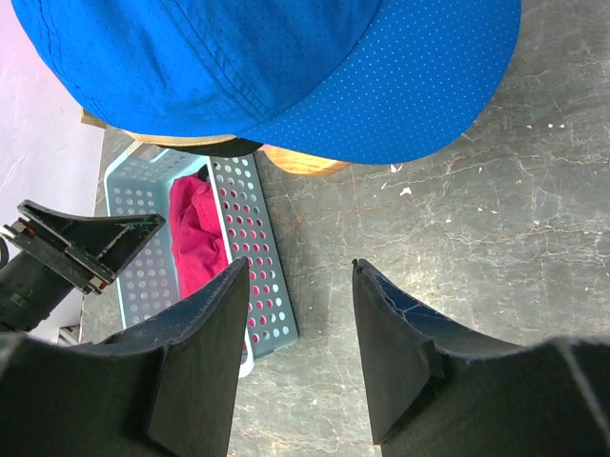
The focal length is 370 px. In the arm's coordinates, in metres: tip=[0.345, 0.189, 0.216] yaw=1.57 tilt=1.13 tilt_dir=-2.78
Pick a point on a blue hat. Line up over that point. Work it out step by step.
Blue hat: pixel (360, 81)
Going straight down, the gripper lands at: (445, 273)
Error right in the picture ≈ 0.001 m
Error up in the picture ≈ 0.104 m
Picture right, in the arm's axes = (cos(yaw), sin(yaw)) = (cos(1.57), sin(1.57)) = (0.001, 1.000)
Picture up, in the arm's axes = (-sin(yaw), cos(yaw)) = (-1.000, 0.001)
Move = error right × picture right + error up × picture up = 0.001 × (0.001, 1.000) + 0.104 × (-1.000, 0.001) = (-0.104, 0.001) m
New position = tip + move = (0.345, 0.189) + (-0.104, 0.001) = (0.241, 0.190) m
Distance to move = √((-0.104)² + 0.001²) = 0.104 m
Lined up to begin with (within 0.02 m)? 0.104 ≥ 0.02, so no
